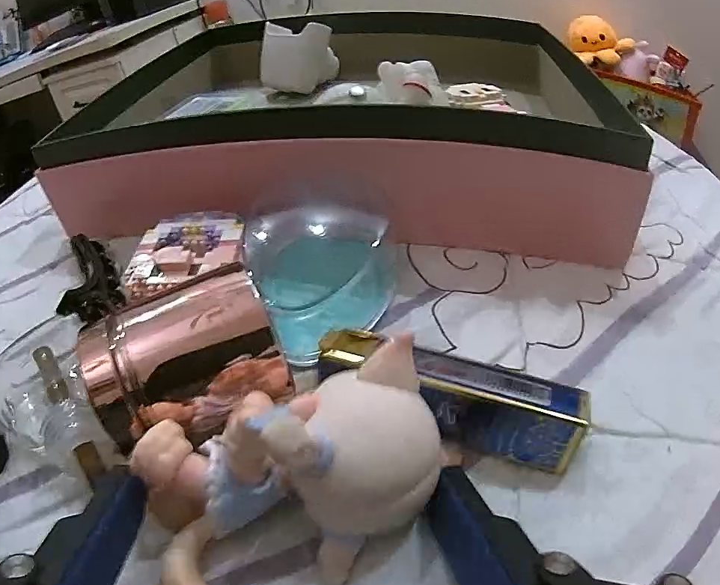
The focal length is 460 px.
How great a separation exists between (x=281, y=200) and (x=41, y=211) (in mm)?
183

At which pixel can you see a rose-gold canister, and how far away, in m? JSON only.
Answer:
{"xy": [181, 358], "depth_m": 0.105}

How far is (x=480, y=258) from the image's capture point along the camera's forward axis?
0.596 ft

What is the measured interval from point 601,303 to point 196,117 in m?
0.171

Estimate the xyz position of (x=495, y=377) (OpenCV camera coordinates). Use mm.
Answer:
(34, 20, 111)

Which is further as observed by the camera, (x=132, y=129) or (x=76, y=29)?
(x=76, y=29)

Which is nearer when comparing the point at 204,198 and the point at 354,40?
the point at 204,198

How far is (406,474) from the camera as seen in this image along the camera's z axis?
0.090m

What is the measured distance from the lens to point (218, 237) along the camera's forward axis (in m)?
0.168

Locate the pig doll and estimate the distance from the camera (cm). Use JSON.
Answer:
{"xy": [353, 440], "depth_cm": 8.8}

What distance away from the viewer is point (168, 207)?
0.196 metres

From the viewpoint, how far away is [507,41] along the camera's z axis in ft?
1.035

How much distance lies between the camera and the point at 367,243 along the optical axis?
0.556 feet

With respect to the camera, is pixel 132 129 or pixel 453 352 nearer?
pixel 453 352

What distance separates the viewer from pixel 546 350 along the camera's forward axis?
146 millimetres

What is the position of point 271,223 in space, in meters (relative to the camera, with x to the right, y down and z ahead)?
(-0.033, -0.027, 0.174)

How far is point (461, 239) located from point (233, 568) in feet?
0.473

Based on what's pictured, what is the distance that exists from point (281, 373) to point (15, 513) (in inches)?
3.95

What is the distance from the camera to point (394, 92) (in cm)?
19.8
